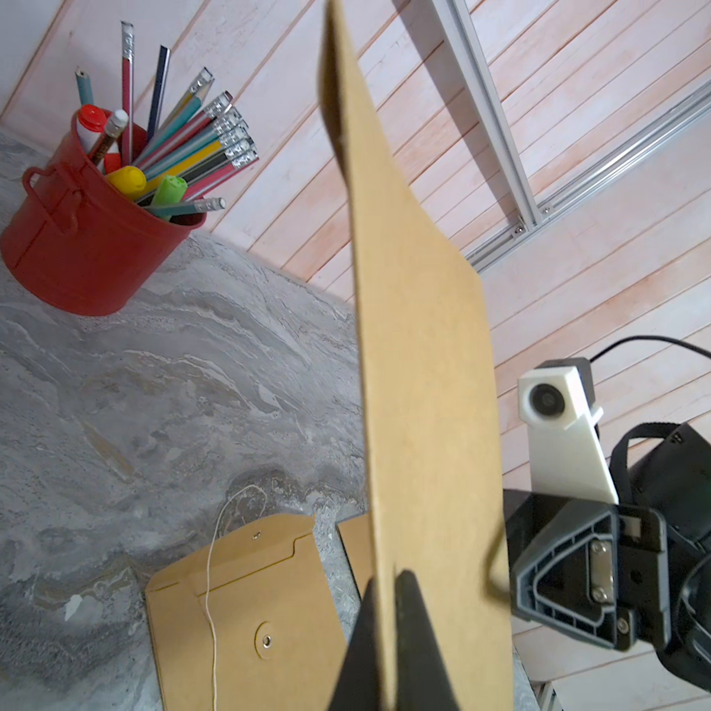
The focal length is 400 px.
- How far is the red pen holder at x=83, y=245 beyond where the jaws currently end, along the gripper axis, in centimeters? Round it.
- Around 22 centimeters.
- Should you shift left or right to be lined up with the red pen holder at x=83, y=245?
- Left.
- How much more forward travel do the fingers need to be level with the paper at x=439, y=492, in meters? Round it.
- Around 0.04 meters.
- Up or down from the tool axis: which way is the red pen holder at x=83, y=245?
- Up.
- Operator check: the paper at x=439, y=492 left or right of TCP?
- Right.
